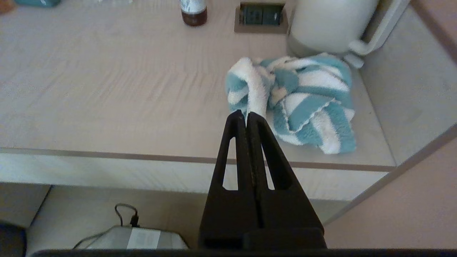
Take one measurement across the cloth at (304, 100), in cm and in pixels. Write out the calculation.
Real size ≈ 20.4 cm
Edges: (226, 94), (352, 105)
Size in pixels = sqrt((352 - 226)^2 + (105 - 94)^2) = 126 px
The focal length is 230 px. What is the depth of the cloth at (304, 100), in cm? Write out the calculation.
Depth = focal length * real size / size in pixels = 230 * 20.4 / 126 = 37.2 cm
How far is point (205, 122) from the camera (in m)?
0.418
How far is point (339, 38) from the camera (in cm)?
41.6
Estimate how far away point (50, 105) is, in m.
0.441
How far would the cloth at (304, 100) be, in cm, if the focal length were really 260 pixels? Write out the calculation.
Depth = focal length * real size / size in pixels = 260 * 20.4 / 126 = 42.1 cm
